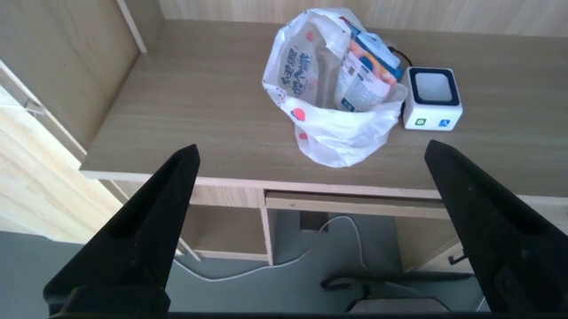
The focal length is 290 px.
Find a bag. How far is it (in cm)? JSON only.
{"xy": [340, 136], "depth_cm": 47.3}
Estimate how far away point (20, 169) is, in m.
0.616
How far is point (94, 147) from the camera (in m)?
0.531
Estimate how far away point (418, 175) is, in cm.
50.8
